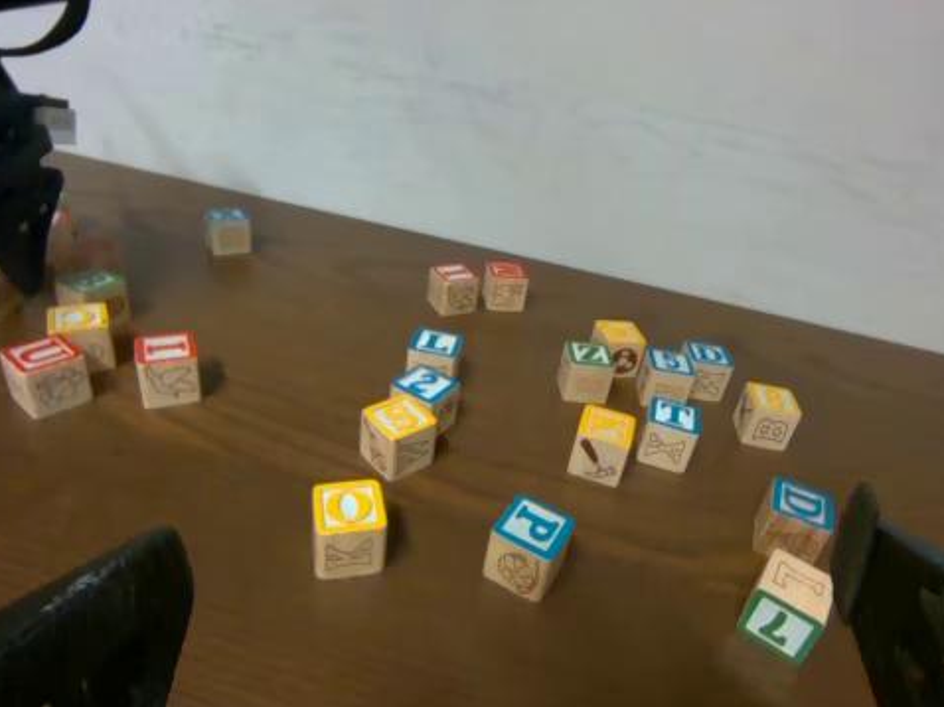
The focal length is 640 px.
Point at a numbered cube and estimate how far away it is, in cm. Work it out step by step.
Pixel: (528, 540)
Endpoints: (507, 587), (547, 506)
Size in pixels = √((547 - 507)² + (587 - 506)²) = 90 px
Physical size ≈ 4.1 cm
Depth = focal length · physical size / size in pixels = 640 · 4.1 / 90 = 29.2 cm
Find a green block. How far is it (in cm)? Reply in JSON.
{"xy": [775, 623], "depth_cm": 28.4}
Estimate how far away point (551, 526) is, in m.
0.286
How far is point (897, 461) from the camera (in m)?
0.437
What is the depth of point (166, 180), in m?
0.647
